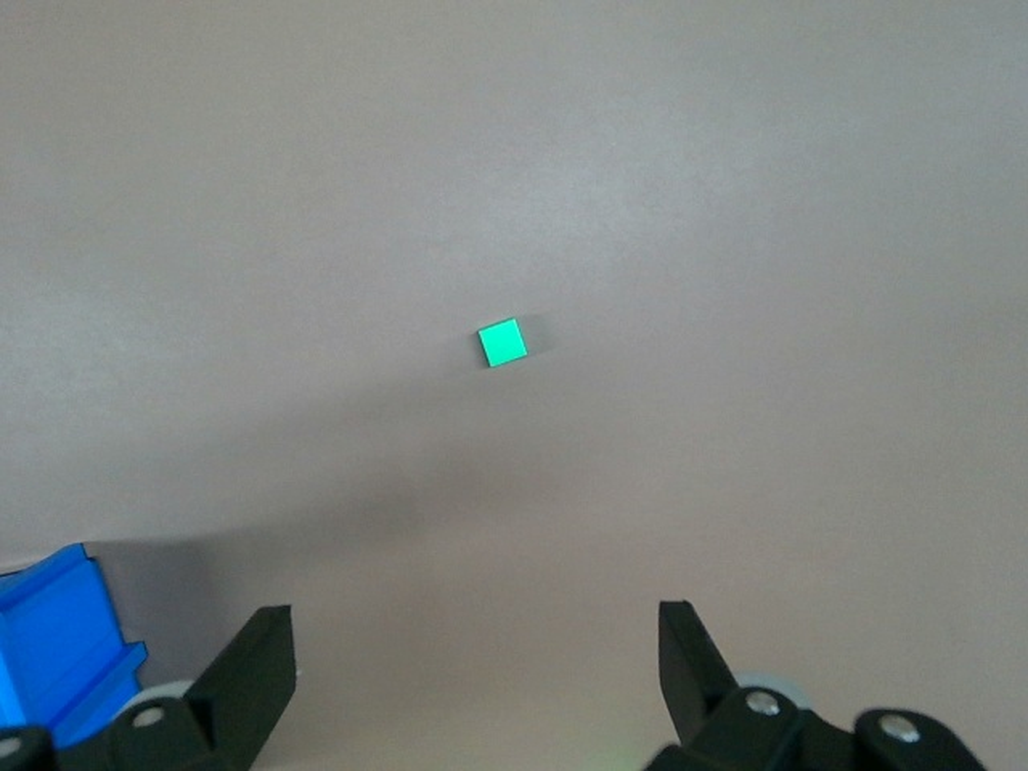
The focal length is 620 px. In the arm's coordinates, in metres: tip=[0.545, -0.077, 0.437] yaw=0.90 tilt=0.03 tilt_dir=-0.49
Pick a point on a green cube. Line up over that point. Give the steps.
Green cube: pixel (501, 338)
Going straight down, the gripper lands at: (499, 382)
Gap right in the image ≈ 0.003 m
Gap up in the image ≈ 0.044 m
Image right, in the arm's axes = (cos(yaw), sin(yaw)) = (cos(0.90), sin(0.90)) = (0.622, 0.783)
Image up, in the arm's axes = (-sin(yaw), cos(yaw)) = (-0.783, 0.622)
Move = gap right × image right + gap up × image up = 0.003 × (0.622, 0.783) + 0.044 × (-0.783, 0.622) = (-0.033, 0.030) m
New position = tip + move = (0.545, -0.077) + (-0.033, 0.030) = (0.512, -0.047) m
Length of the move = √((-0.033)² + 0.030²) = 0.045 m
Lined up before the move (within 0.02 m)? 0.045 ≥ 0.02, so no
